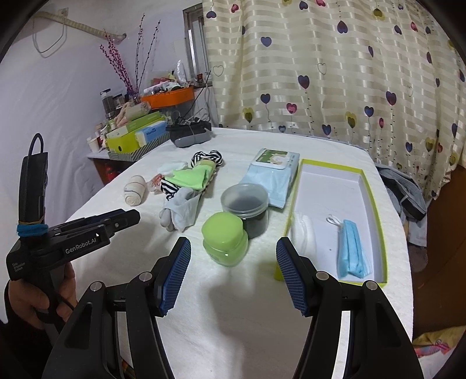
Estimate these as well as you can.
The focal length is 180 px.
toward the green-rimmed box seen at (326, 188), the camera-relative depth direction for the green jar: farther
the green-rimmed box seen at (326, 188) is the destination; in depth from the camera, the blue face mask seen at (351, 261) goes farther
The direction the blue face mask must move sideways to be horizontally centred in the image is left.
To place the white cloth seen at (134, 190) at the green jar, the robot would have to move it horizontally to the right in the image.
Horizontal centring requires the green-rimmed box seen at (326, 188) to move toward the left.
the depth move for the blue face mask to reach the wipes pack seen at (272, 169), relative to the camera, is farther
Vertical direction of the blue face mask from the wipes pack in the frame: down
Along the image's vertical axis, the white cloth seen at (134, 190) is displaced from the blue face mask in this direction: up.
